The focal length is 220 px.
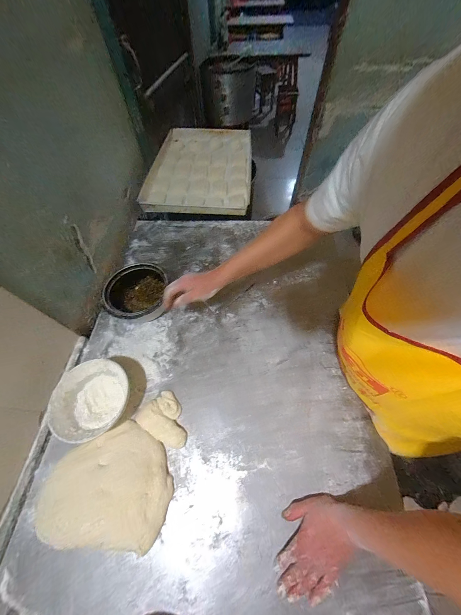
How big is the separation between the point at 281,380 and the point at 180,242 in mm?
601

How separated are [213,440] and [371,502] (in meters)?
0.329

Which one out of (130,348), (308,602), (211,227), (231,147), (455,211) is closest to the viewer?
(455,211)

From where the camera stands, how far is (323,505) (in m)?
0.413

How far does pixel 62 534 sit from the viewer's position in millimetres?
400

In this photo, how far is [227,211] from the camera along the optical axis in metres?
0.814

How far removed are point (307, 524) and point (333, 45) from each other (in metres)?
2.136

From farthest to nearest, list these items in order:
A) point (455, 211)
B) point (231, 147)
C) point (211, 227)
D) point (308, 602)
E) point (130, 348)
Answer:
1. point (231, 147)
2. point (211, 227)
3. point (130, 348)
4. point (308, 602)
5. point (455, 211)

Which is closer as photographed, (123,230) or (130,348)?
(130,348)

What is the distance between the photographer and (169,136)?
102.2 cm

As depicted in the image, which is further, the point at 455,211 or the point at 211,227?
the point at 211,227

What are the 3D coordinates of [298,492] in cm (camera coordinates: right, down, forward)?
(14.1, 38.1, 45.0)

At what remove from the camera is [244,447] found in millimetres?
489

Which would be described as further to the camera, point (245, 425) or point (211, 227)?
point (211, 227)

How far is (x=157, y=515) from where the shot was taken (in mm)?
422

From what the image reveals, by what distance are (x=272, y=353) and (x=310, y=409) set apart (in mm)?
159

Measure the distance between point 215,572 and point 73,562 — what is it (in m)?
0.264

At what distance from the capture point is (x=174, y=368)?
23.10 inches

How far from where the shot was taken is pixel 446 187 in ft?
0.643

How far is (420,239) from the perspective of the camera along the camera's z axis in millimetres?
224

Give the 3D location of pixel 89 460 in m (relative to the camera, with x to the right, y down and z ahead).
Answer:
(-0.293, 0.319, 0.456)

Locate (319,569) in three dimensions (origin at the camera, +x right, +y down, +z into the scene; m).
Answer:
(0.156, 0.458, 0.382)

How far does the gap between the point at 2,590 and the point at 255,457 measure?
0.505 m
